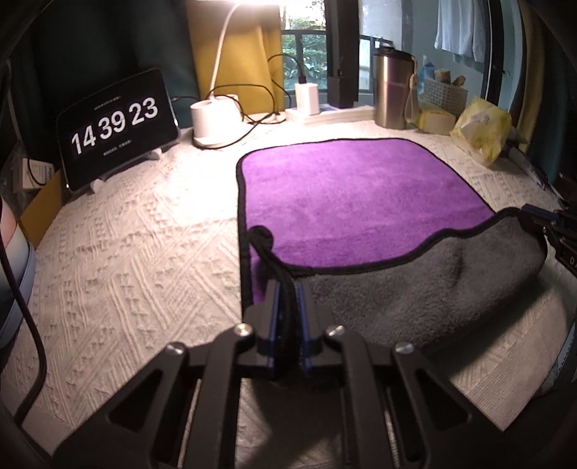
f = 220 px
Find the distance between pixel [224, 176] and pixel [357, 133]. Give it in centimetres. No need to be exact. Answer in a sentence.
As the crow flies, pixel [224, 176] to pixel [357, 133] is 24 cm.
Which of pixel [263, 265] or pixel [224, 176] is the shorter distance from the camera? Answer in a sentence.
Weighing pixel [263, 265] against pixel [224, 176] for camera distance, the nearer is pixel [263, 265].
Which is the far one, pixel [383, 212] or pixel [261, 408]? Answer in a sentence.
Of the two, pixel [383, 212] and pixel [261, 408], the farther is pixel [383, 212].
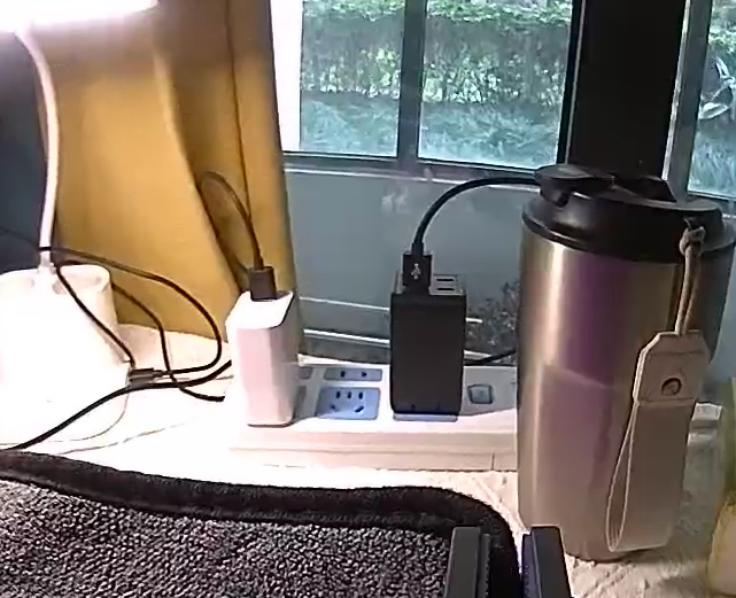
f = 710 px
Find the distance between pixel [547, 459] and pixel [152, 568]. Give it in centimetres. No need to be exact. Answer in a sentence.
As the crow flies, pixel [547, 459] to pixel [152, 568] is 19 cm.
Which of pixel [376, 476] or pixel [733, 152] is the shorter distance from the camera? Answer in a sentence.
Weighing pixel [376, 476] against pixel [733, 152] for camera distance, the nearer is pixel [376, 476].
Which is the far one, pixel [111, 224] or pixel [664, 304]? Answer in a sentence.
Of the two, pixel [111, 224] and pixel [664, 304], the farther is pixel [111, 224].
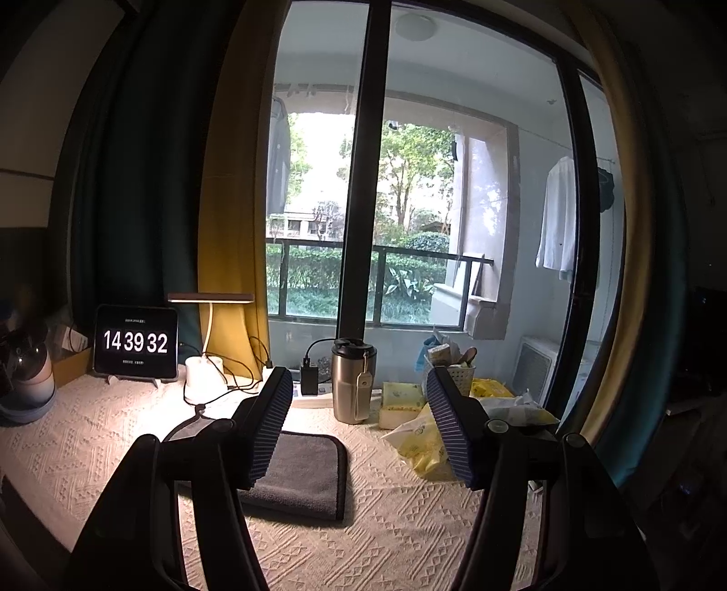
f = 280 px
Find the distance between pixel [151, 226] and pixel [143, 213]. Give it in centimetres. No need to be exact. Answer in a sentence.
As the crow flies, pixel [151, 226] to pixel [143, 213] is 4 cm.
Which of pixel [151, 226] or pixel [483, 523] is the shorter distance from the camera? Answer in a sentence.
Weighing pixel [151, 226] against pixel [483, 523] for camera distance, the nearer is pixel [483, 523].
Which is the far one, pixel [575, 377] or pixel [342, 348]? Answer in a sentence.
Of the two, pixel [575, 377] and pixel [342, 348], the farther is pixel [575, 377].
